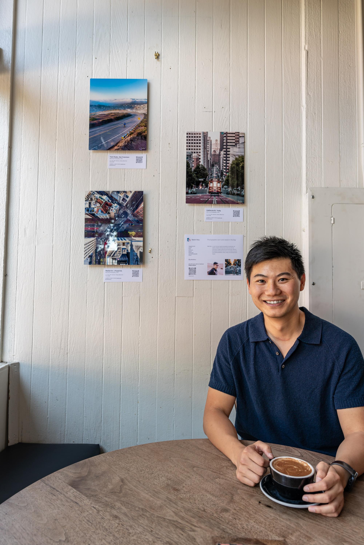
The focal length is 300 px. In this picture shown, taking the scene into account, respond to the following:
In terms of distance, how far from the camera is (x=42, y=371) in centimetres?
178

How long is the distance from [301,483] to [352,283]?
1.34 meters

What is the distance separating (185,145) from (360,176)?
3.46 ft

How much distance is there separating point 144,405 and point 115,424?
0.20 metres

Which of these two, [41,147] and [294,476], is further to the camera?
[41,147]

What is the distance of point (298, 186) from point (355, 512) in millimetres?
1593

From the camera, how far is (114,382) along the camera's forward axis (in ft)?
5.80

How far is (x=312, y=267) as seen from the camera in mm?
1718

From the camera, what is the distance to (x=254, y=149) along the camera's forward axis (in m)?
1.82

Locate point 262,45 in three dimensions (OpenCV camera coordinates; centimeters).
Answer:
(48, -137, 183)

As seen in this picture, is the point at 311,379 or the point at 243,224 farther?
the point at 243,224

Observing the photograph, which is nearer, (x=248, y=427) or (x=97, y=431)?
(x=248, y=427)

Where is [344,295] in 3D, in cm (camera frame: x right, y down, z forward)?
(91, 13, 171)

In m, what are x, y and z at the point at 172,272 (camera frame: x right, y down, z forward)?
(-0.06, 0.00, 1.79)

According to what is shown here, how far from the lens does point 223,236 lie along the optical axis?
179 centimetres

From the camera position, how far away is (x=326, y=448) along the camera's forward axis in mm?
1109

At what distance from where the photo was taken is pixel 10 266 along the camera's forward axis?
5.93 feet

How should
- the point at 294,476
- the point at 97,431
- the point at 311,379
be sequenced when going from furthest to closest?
the point at 97,431 → the point at 311,379 → the point at 294,476

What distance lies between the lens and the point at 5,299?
1.80 metres

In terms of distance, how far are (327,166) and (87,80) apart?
5.02ft

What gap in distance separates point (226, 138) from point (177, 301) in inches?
39.8

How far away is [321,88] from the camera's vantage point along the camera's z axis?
71.7 inches

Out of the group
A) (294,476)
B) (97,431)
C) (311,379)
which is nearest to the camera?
(294,476)
